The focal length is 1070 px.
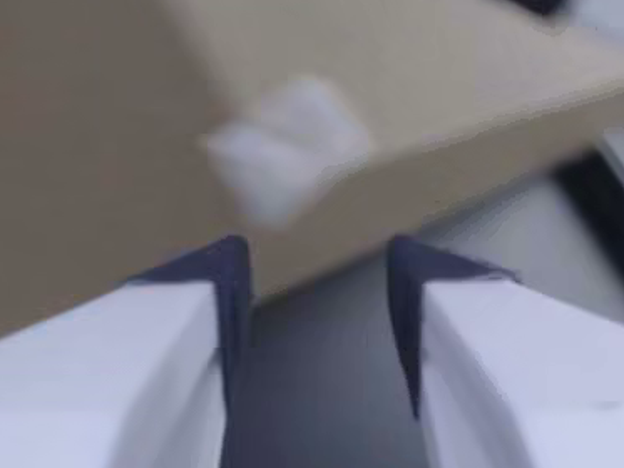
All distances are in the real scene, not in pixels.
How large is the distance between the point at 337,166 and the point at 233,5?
39 millimetres

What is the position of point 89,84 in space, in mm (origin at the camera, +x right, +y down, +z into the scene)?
(-46, -31, 223)

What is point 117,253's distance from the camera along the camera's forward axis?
0.234 m

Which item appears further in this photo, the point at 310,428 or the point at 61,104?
the point at 310,428

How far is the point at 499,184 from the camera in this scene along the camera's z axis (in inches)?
19.51

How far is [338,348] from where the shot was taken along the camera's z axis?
1.242 feet

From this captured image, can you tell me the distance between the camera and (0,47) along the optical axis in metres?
0.234

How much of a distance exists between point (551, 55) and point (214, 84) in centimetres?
14.0

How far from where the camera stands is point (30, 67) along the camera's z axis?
0.757 ft

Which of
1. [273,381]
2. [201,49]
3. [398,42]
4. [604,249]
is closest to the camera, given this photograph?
[201,49]

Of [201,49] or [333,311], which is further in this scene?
[333,311]

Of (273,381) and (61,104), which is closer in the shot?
(61,104)

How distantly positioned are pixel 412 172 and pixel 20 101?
0.325 feet

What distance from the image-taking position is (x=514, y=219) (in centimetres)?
51.0

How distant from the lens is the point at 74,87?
22.6 centimetres

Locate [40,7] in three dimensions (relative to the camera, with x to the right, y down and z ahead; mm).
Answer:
(-57, -48, 224)

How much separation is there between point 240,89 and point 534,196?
352 millimetres

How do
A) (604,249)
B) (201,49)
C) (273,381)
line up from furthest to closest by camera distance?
(604,249) > (273,381) > (201,49)

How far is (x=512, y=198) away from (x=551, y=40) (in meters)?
0.208

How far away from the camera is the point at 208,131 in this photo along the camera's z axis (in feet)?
0.688

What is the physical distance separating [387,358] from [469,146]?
0.427ft

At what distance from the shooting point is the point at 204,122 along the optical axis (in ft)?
0.688

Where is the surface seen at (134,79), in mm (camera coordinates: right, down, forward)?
(-36, -31, 216)
